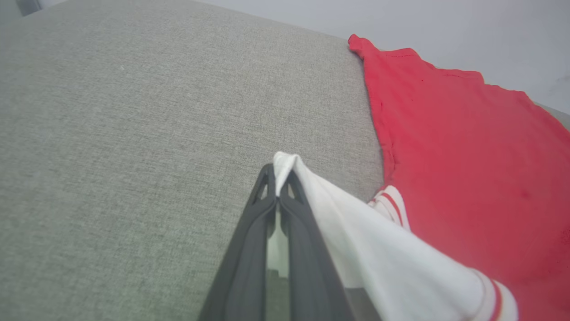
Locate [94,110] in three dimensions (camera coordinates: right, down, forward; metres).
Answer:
(-0.142, -0.037, 0.158)

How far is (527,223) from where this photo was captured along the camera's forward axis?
0.17 metres

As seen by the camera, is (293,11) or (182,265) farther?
(293,11)

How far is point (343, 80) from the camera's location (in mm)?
250

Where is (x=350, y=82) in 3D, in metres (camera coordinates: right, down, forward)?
(0.074, -0.088, 0.249)

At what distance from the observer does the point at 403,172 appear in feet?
0.59

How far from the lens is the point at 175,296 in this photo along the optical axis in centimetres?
11.0

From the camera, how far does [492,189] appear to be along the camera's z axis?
0.19 meters

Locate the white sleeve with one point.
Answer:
(382,251)

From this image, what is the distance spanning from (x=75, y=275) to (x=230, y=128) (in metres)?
0.12

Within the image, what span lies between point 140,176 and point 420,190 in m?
0.20

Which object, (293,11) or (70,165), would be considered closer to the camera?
(70,165)

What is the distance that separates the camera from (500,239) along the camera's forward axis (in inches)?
6.42

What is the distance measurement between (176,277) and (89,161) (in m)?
0.09

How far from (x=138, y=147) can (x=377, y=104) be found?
0.21 metres

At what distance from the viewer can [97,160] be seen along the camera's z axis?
0.449 ft

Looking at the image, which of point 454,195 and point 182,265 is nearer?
point 182,265

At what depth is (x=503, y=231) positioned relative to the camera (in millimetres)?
168
